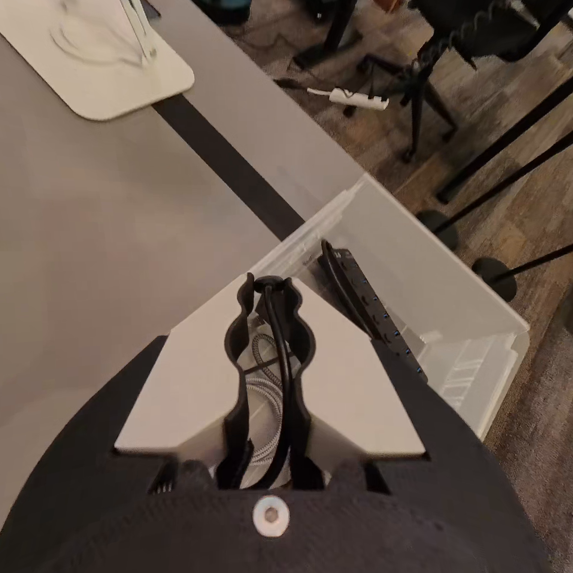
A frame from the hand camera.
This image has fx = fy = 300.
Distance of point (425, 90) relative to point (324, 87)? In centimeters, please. 51.7 cm
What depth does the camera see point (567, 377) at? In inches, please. 57.7 in
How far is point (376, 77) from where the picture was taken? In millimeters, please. 1899 mm
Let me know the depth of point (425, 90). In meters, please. 1.702 m
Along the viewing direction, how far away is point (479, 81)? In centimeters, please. 227.0 cm
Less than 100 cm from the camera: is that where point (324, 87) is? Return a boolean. false
